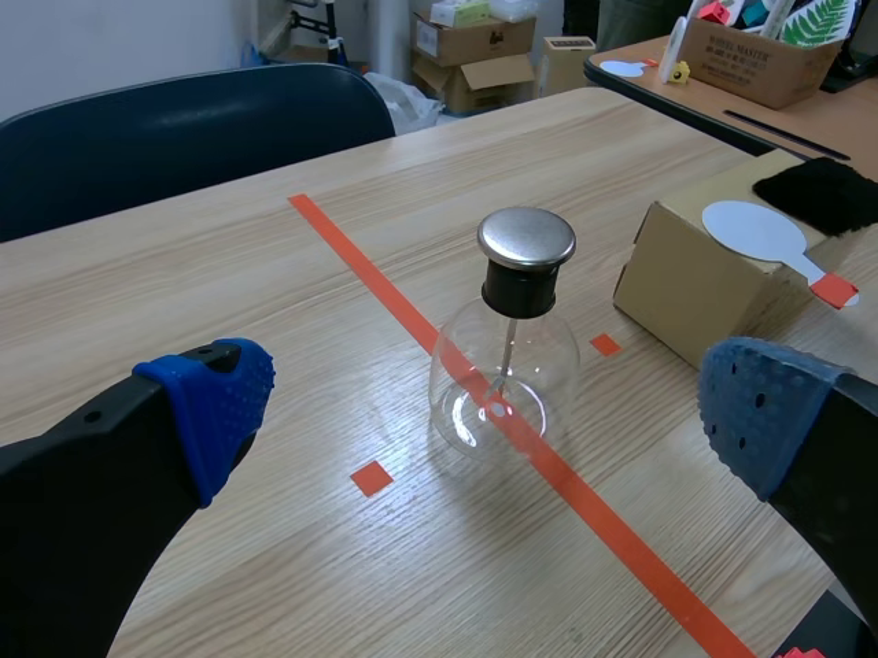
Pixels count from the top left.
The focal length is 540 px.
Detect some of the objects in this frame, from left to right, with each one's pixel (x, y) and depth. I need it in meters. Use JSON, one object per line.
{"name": "dark blue chair", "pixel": [81, 159], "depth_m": 0.512}
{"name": "cardboard box", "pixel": [297, 54], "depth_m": 2.086}
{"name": "white plastic bag", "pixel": [409, 110], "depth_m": 2.095}
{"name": "cardboard box", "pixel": [469, 88], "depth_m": 2.171}
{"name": "cardboard box", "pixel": [490, 39], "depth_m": 2.129}
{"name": "clear glass bottle", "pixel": [506, 348], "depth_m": 0.297}
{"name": "cardboard box", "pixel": [561, 63], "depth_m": 1.930}
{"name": "yellow toy", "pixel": [679, 74], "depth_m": 0.840}
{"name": "cardboard box", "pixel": [690, 291], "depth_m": 0.399}
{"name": "cardboard box", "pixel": [775, 74], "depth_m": 0.772}
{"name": "black cloth", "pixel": [827, 195], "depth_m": 0.400}

